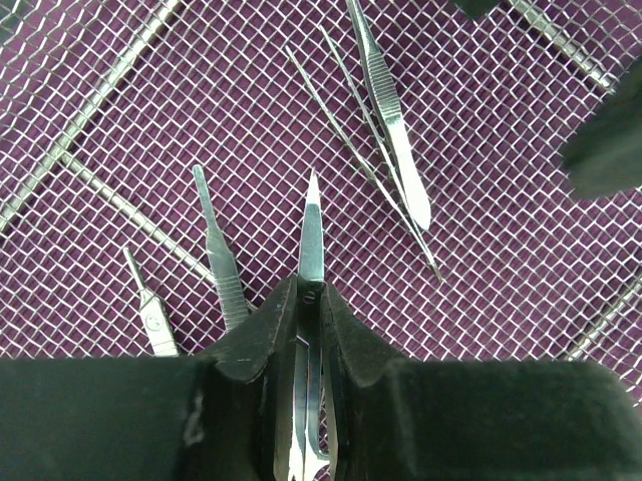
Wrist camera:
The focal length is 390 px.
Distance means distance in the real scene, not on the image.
| point-to-point distance the point at (474, 90)–the point at (543, 198) | 5.0 cm |
| camera range to the point at (543, 198) | 15.4 cm |
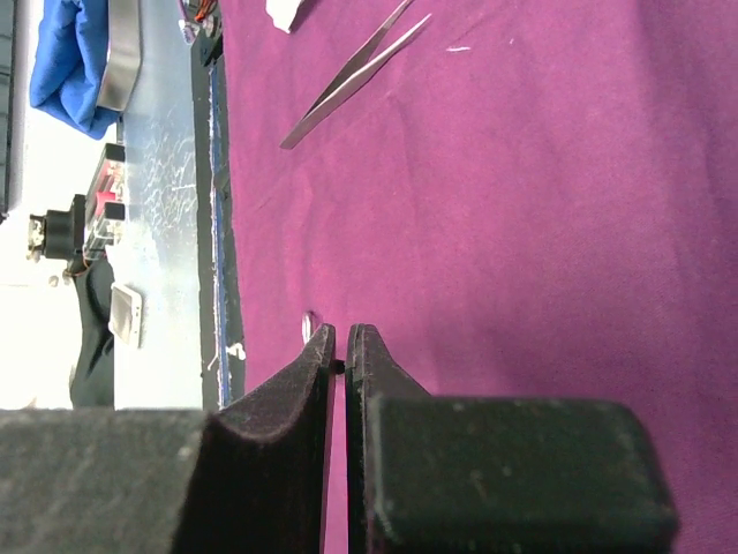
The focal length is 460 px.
| point-to-point distance the point at (98, 247)–the point at (298, 65) | 76.2 cm |
| camera range to the point at (209, 337) | 40.3 cm |
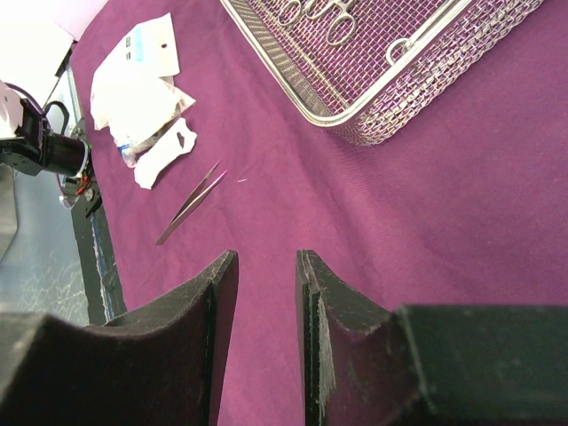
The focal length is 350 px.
| point-to-point distance the point at (82, 316)–the point at (267, 225) | 36.6 cm |
| camera range to the point at (106, 193) | 51.5 cm |
